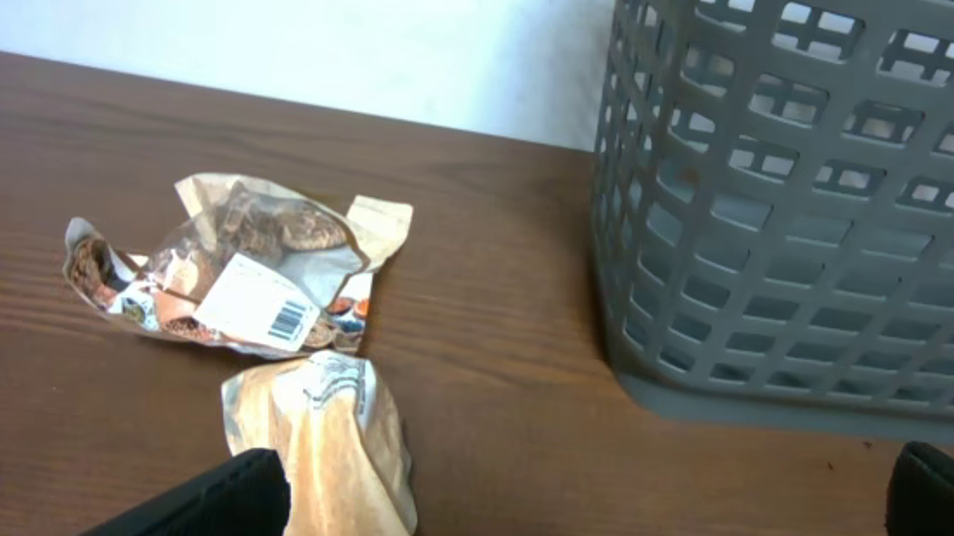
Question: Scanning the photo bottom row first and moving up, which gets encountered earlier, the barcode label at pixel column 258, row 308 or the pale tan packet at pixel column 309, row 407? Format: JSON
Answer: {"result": "the pale tan packet"}

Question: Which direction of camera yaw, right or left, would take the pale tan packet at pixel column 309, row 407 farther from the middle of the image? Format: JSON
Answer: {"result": "right"}

